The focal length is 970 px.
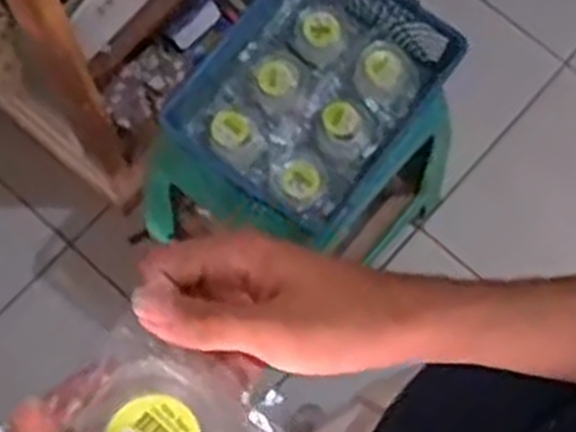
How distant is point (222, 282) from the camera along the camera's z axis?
44.2 cm

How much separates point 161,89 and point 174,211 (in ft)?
0.817

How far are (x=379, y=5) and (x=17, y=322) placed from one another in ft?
2.999

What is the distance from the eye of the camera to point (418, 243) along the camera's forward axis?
1.719 metres

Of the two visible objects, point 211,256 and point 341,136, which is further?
point 341,136

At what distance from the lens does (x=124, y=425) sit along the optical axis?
421 mm

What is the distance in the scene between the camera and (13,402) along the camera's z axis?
1.742 metres

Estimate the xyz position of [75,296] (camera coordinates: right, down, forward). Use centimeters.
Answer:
(-37.5, 14.2, 170.4)

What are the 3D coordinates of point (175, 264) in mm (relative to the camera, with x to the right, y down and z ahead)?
(-51, 22, 439)

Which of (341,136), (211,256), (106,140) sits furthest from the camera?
(106,140)

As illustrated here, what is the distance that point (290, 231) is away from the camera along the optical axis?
1127 millimetres

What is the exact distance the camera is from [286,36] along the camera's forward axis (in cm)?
118.7

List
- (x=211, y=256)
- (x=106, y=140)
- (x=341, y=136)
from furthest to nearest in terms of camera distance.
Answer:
(x=106, y=140)
(x=341, y=136)
(x=211, y=256)

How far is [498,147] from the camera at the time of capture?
2123 millimetres

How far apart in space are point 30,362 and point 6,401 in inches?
3.34

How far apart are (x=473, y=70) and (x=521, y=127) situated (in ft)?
0.549

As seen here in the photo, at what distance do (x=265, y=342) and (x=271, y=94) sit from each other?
77.9cm

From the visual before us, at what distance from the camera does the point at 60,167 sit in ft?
5.818

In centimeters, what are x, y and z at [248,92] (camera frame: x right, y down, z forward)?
(-4.9, -15.1, 118.2)

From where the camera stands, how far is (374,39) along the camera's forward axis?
1.196 metres

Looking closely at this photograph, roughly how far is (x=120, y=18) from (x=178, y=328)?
3.117ft

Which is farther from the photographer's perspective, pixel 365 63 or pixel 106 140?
pixel 106 140
